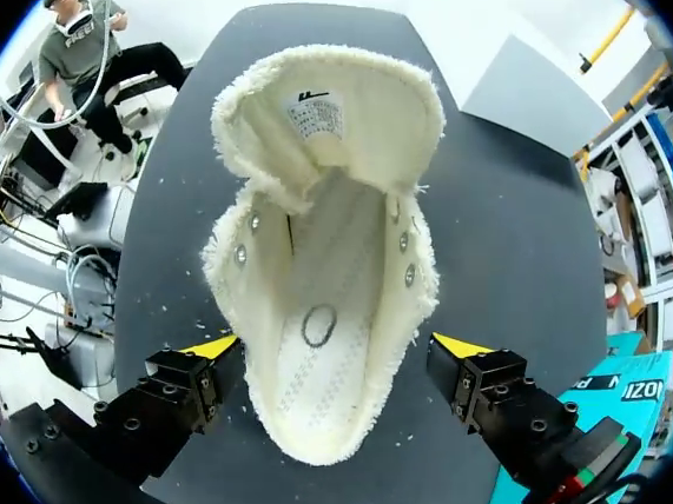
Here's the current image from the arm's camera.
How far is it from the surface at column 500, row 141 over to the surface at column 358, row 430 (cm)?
Just about 36.0 cm.
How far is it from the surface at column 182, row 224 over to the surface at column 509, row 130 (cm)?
Just about 43.5 cm.
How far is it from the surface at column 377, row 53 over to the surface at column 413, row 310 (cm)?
Just about 37.2 cm.
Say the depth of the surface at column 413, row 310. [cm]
It's roughly 9.5 cm from the lens.
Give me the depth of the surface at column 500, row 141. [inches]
10.3 in.
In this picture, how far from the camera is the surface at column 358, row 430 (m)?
Its depth is about 0.118 m.
